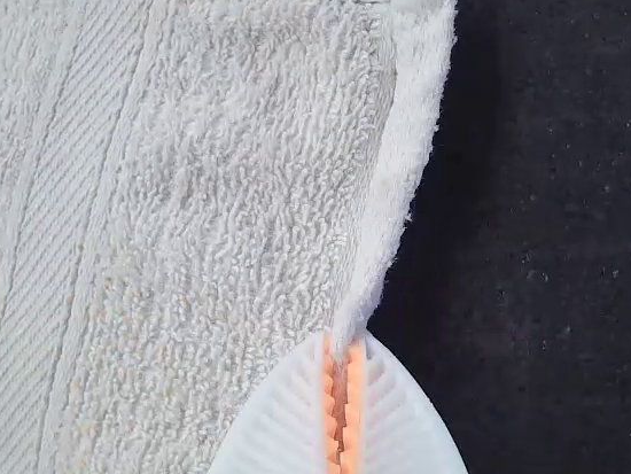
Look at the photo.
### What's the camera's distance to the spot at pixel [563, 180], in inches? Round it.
Looks like 5 in.

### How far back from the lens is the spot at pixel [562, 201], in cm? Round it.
About 13 cm from the camera.

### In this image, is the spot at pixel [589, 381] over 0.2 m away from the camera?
no

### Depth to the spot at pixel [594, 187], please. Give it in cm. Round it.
13 cm, roughly.

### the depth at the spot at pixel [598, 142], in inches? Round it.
Its depth is about 5 in.

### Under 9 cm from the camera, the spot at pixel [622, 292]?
no

